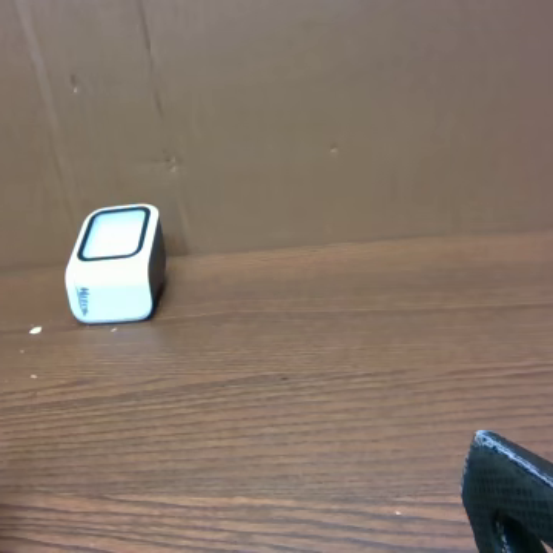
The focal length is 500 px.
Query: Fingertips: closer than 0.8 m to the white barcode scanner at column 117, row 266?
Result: yes
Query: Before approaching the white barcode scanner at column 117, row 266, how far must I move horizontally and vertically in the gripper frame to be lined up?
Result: 0.105 m left; 0.130 m down
